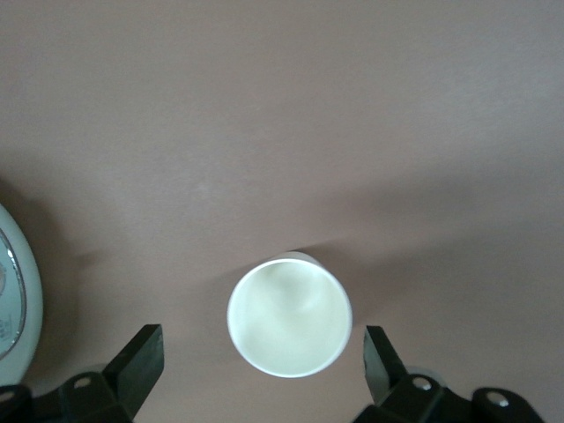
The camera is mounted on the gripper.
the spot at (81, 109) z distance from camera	11.5 inches
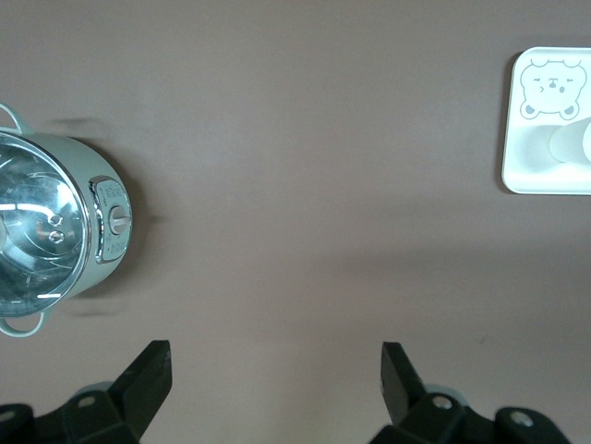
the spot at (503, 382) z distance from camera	24.8 inches
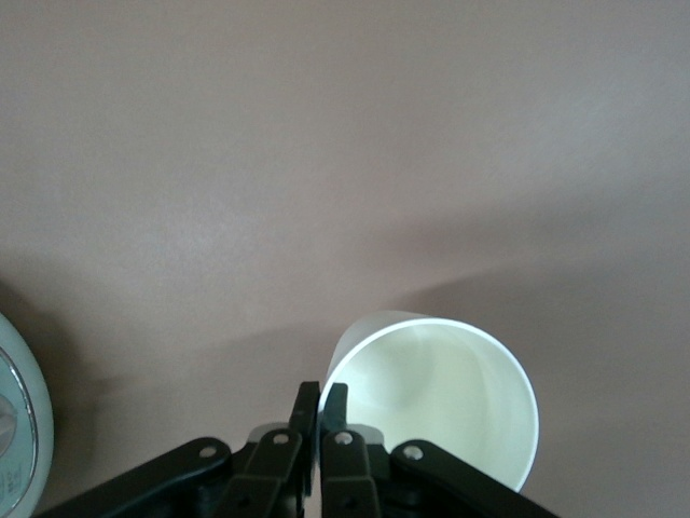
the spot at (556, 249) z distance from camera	12.1 inches
